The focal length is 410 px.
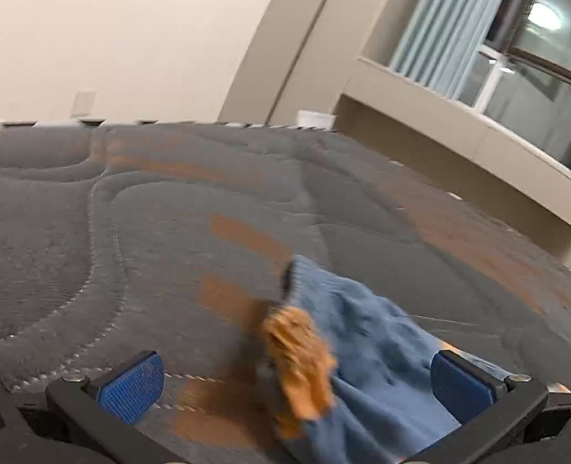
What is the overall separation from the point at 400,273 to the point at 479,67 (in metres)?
2.28

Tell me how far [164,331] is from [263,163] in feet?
1.32

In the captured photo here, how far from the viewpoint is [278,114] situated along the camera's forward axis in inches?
77.19

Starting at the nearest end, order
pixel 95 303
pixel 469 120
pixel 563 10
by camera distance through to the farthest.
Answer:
pixel 95 303, pixel 469 120, pixel 563 10

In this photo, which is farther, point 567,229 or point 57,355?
point 567,229

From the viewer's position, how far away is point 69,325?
159 mm

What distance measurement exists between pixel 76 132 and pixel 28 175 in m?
0.13

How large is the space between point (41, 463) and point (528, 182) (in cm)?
196.2

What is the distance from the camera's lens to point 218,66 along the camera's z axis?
1.83 m

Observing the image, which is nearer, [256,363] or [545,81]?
[256,363]

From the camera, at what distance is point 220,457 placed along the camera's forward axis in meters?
0.13

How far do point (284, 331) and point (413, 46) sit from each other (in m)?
2.29

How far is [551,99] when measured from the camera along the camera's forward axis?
2.13 meters

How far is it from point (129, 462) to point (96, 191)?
25.7 cm

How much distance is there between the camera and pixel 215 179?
410mm

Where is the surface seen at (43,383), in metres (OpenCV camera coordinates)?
(-0.092, 0.056, 0.128)

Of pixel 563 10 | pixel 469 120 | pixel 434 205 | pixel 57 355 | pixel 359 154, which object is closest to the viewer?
pixel 57 355

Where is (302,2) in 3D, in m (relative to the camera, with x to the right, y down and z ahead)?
(0.075, -1.122, 1.798)

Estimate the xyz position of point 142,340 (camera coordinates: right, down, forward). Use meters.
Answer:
(-0.063, 0.046, 0.168)

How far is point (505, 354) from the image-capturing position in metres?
0.34

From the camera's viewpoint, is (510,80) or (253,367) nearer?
(253,367)

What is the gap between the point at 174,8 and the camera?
4.522ft

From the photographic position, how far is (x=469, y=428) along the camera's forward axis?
2.68 inches
